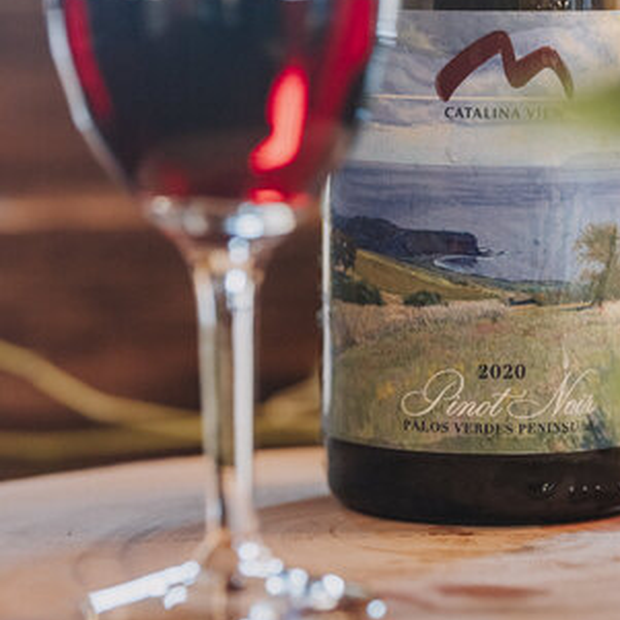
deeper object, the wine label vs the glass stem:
the wine label
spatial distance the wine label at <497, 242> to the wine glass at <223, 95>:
14 cm
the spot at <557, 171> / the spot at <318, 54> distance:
14 cm
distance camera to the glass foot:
58 cm
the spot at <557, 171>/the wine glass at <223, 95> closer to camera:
the wine glass at <223, 95>
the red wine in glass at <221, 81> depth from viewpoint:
55 cm
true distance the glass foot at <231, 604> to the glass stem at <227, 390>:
5 cm
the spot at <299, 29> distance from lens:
55 cm
